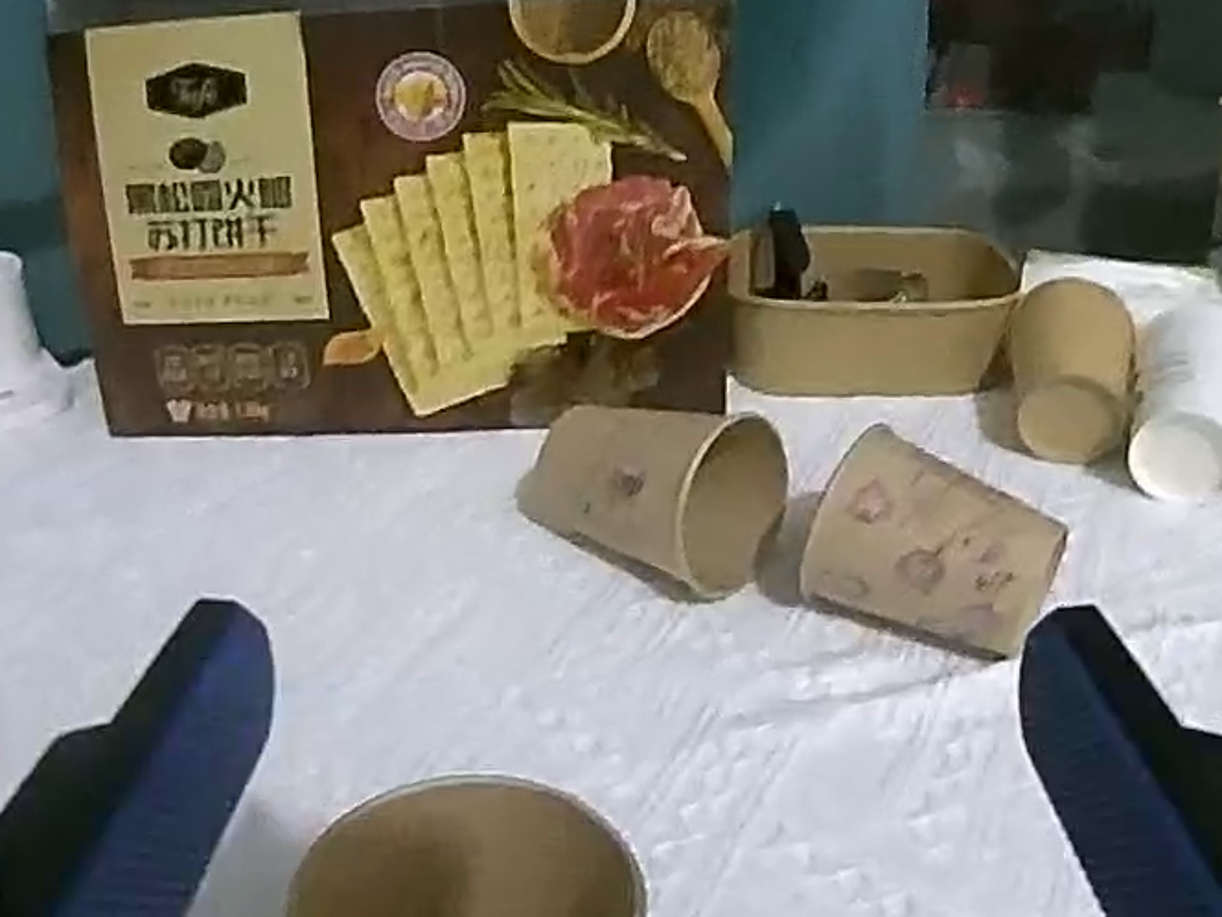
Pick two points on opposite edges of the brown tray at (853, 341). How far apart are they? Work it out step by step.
True span ≈ 14.7 cm
Edges: (735, 310), (1011, 310)
Span in pixels = 1011 - 735 = 276 px
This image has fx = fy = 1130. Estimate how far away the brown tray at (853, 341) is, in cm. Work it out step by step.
Depth = focal length × true span / span in pixels = 1130 × 14.7 / 276 = 60.2 cm
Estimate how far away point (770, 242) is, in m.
0.646
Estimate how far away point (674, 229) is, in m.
0.539
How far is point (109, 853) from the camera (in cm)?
7.3
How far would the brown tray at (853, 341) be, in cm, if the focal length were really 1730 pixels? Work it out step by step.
Depth = focal length × true span / span in pixels = 1730 × 14.7 / 276 = 92.1 cm
